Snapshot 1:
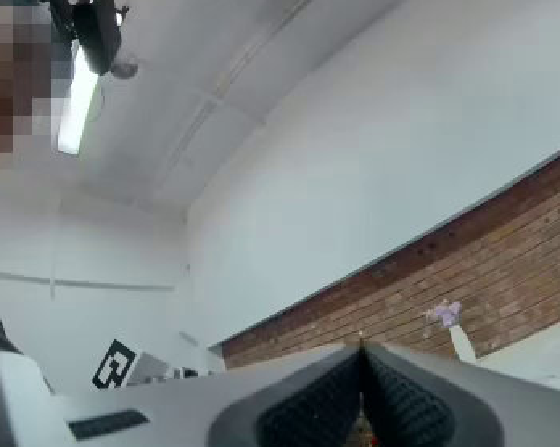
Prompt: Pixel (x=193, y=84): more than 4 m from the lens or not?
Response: Nope.

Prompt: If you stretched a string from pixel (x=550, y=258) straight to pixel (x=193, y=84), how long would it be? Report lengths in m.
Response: 2.87 m.

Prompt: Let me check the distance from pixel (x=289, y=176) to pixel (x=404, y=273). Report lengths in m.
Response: 1.16 m.

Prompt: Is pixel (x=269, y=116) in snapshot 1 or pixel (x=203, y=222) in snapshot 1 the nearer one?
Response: Pixel (x=269, y=116) in snapshot 1.

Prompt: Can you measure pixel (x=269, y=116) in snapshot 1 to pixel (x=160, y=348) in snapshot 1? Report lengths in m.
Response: 2.60 m.

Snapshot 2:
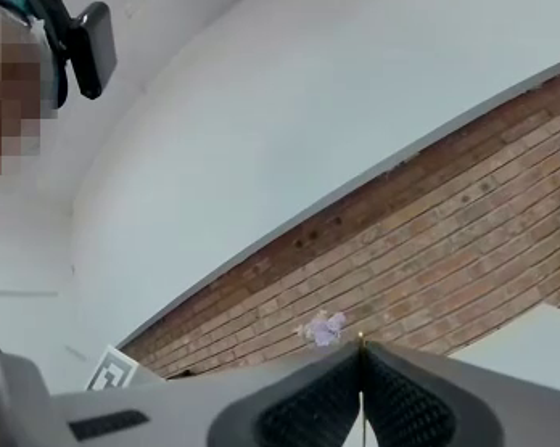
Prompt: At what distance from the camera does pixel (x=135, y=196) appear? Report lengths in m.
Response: 1.66 m.

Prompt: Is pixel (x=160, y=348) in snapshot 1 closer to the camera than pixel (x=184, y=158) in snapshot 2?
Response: Nope.

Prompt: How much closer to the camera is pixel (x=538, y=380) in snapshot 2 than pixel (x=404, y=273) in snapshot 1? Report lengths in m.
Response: 0.99 m.

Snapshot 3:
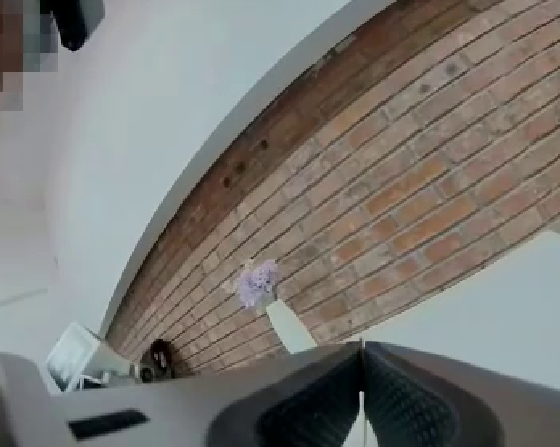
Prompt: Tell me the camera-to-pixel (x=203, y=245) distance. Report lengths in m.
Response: 1.01 m.

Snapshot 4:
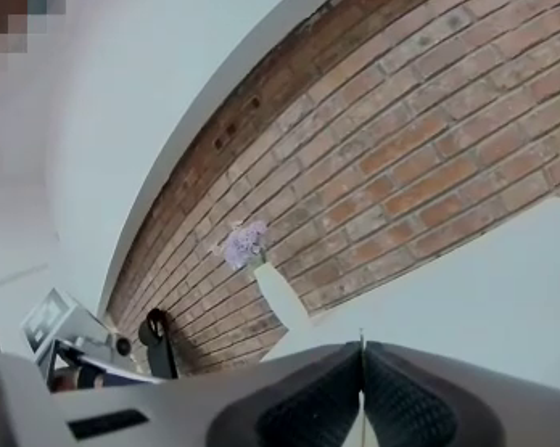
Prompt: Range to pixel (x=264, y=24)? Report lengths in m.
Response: 0.52 m.

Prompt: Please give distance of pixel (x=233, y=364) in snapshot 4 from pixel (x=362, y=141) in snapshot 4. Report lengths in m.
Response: 1.15 m.

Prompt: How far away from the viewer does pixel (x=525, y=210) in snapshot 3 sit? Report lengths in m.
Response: 0.38 m.

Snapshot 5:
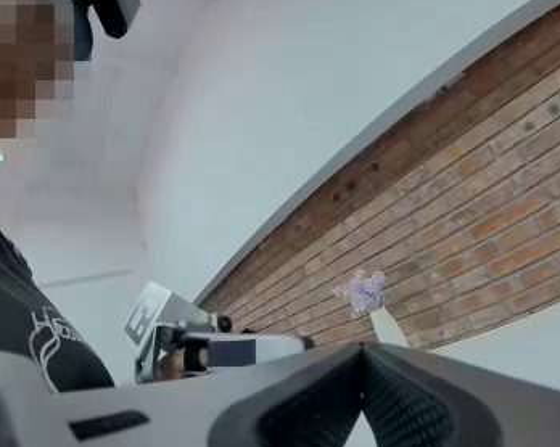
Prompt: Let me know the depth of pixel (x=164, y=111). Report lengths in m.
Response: 2.20 m.

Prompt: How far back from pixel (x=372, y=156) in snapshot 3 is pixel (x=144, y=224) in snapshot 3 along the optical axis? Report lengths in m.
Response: 0.39 m.

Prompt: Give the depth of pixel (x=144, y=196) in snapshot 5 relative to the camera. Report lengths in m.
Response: 2.89 m.

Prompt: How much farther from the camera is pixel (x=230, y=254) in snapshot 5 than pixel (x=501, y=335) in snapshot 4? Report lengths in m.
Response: 1.13 m.

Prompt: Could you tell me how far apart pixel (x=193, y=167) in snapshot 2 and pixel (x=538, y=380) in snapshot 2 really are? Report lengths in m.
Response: 1.55 m.

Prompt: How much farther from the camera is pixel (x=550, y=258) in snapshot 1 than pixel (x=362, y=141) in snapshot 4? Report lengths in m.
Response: 0.10 m.

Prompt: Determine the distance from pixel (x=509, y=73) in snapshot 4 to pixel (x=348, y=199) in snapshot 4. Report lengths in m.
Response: 0.50 m.

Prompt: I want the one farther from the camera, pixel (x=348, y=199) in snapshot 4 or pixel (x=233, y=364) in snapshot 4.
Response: Pixel (x=233, y=364) in snapshot 4.

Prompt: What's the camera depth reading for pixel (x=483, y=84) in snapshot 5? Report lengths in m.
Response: 0.48 m.

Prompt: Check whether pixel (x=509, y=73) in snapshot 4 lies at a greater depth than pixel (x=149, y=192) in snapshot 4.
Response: Nope.

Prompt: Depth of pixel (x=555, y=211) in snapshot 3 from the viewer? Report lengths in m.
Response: 0.33 m.

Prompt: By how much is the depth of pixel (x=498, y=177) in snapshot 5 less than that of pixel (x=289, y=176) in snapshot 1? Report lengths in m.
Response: 1.46 m.

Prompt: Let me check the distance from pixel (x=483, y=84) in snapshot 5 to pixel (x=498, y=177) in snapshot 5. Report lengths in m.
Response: 0.29 m.

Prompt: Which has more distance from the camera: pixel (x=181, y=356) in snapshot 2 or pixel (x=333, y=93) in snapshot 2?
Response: Pixel (x=181, y=356) in snapshot 2.

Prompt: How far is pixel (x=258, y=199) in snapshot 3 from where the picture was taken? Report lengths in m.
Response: 0.82 m.

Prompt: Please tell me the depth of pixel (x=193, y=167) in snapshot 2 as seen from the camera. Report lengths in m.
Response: 1.31 m.

